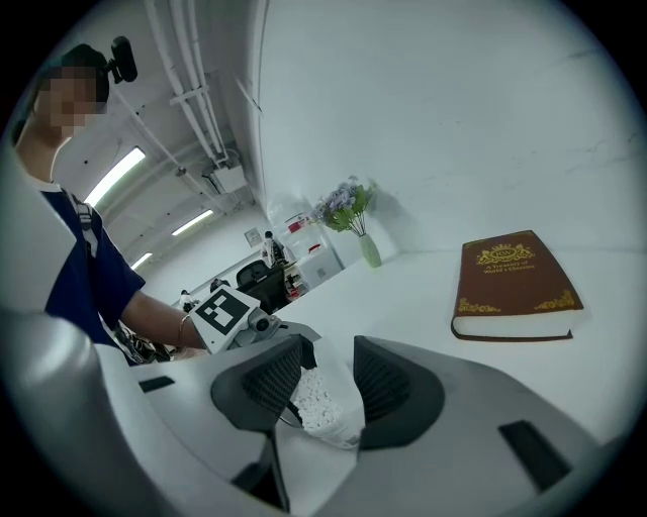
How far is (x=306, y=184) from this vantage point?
96.8 centimetres

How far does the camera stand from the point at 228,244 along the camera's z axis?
4.922 m

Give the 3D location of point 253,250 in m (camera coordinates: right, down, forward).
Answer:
(-2.649, -0.345, 5.275)

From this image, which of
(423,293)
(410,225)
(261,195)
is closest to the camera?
(423,293)

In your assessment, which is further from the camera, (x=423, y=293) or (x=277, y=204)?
(x=277, y=204)

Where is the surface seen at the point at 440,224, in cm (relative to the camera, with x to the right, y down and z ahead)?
(32.0, -10.0, 36.2)

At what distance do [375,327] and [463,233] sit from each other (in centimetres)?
32.9

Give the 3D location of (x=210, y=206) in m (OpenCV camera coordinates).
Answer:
(-3.463, -1.628, 3.832)

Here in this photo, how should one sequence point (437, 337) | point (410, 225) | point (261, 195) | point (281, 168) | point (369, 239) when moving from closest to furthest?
1. point (437, 337)
2. point (410, 225)
3. point (369, 239)
4. point (281, 168)
5. point (261, 195)

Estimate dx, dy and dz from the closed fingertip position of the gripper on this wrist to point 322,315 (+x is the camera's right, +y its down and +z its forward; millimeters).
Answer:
(-1, 107, 321)

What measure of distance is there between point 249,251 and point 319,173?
5246 mm

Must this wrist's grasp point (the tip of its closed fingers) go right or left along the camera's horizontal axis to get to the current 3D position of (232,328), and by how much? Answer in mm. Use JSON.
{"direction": "left", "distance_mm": 110}

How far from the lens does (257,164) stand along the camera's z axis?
211.5cm

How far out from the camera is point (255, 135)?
140.1cm

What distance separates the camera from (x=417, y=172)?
0.340 metres

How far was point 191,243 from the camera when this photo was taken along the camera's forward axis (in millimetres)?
4379

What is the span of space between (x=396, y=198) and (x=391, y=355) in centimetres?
49.4

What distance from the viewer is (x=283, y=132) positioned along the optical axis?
32.79 inches

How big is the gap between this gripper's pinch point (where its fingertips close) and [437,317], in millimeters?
227

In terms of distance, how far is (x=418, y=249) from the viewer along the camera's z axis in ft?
1.573

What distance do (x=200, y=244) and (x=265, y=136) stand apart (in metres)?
5.145

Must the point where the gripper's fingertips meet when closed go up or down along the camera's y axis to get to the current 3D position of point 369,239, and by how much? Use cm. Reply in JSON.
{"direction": "up", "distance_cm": 12.7}

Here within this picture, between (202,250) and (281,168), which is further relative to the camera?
(202,250)

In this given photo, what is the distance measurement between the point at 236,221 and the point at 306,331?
597.8 centimetres

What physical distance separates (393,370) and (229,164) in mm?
3555

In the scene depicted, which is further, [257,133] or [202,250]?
[202,250]

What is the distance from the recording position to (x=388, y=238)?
1.926ft
